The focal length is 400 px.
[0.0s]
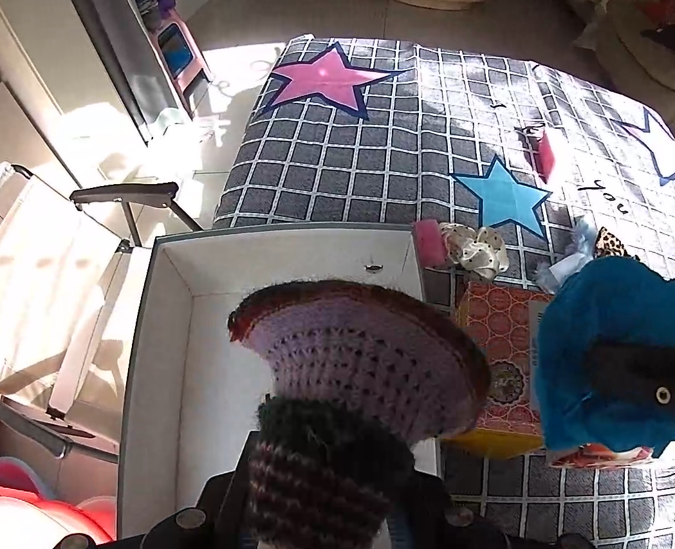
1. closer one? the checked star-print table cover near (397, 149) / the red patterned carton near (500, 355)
The red patterned carton.
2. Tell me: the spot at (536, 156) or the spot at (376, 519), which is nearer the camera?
The spot at (376, 519) is the nearer one.
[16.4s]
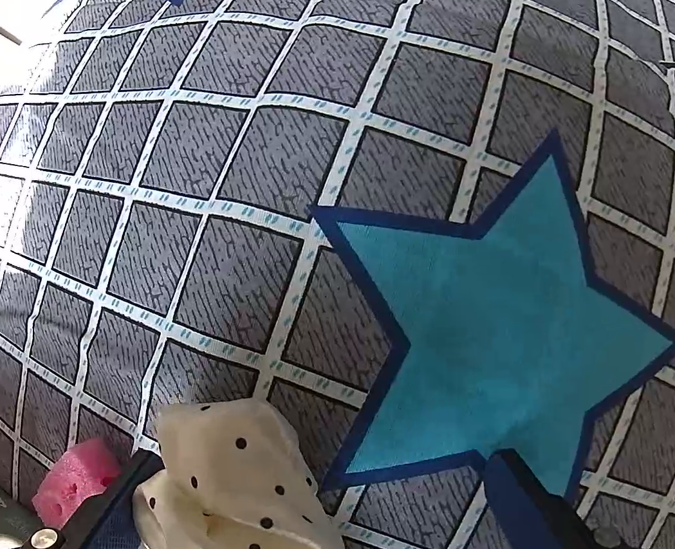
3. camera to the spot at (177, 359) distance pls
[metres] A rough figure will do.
About 0.13 metres.
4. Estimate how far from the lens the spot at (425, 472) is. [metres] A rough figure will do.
0.11 metres from the camera.
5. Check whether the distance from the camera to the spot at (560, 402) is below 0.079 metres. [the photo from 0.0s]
no
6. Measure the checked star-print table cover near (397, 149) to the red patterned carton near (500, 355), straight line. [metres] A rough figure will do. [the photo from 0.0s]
Looks like 0.35 metres.
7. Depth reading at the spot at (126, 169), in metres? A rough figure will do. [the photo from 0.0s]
It's 1.27 metres away.
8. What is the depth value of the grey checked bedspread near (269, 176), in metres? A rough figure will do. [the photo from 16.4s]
Roughly 0.13 metres from the viewpoint.
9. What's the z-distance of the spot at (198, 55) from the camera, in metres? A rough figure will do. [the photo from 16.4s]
Roughly 0.15 metres from the viewpoint.
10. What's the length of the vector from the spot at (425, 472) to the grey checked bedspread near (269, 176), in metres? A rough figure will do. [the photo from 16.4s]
0.11 metres
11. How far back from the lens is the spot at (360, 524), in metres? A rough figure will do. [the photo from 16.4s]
About 0.11 metres from the camera.
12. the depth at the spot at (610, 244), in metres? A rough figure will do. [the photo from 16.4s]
I'd estimate 0.11 metres.
